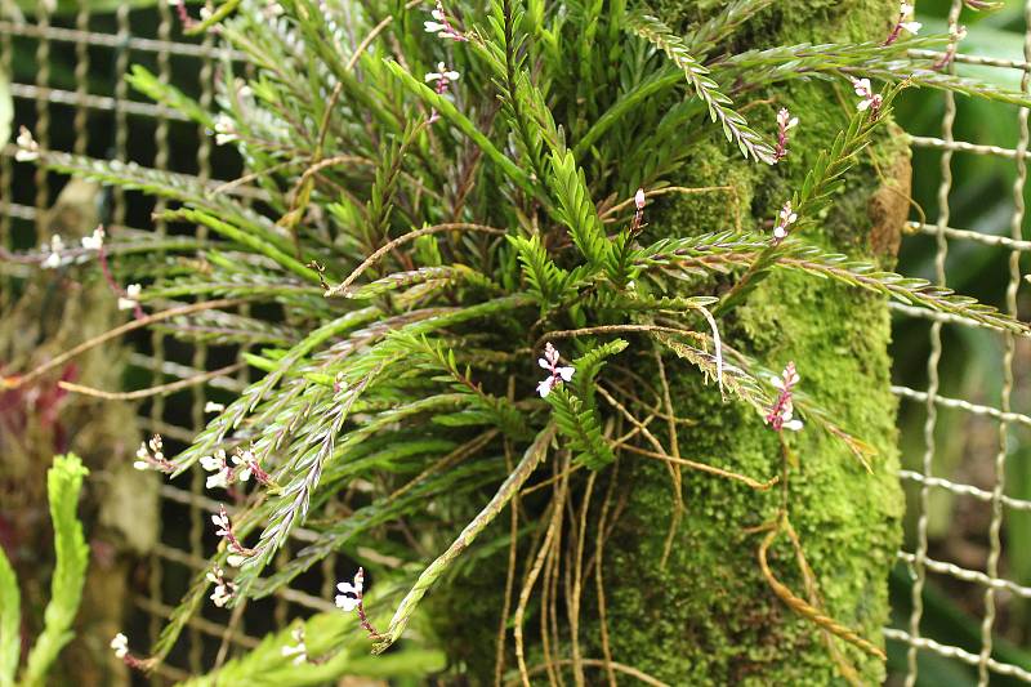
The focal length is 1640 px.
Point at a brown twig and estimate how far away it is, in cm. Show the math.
Location: (151, 389)
Endpoints: (58, 386), (245, 366)
Size in pixels = √((245 − 58)² + (386 − 366)²) = 188 px
Actual size ≈ 6.7 cm
Distance = focal length × actual size / size in pixels = 1640 × 6.7 / 188 = 58.4 cm
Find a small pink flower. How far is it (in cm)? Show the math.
Location: (784, 401)
Endpoints: (780, 431), (789, 362)
Size in pixels = √((789 − 780)² + (431 − 362)²) = 70 px
Actual size ≈ 2.0 cm
Distance = focal length × actual size / size in pixels = 1640 × 2.0 / 70 = 46.9 cm
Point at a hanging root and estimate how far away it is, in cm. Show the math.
Location: (807, 606)
Endpoints: (759, 553), (882, 660)
Size in pixels = √((882 − 759)² + (660 − 553)²) = 163 px
Actual size ≈ 5.1 cm
Distance = focal length × actual size / size in pixels = 1640 × 5.1 / 163 = 51.3 cm
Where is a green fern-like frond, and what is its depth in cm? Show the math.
Location: (63, 570)
Endpoints: (43, 683), (74, 456)
Size in pixels = √((74 − 43)² + (683 − 456)²) = 229 px
Actual size ≈ 8.7 cm
Distance = focal length × actual size / size in pixels = 1640 × 8.7 / 229 = 62.3 cm
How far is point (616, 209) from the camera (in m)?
0.516
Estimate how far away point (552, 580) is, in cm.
58.0
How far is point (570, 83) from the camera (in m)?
0.528
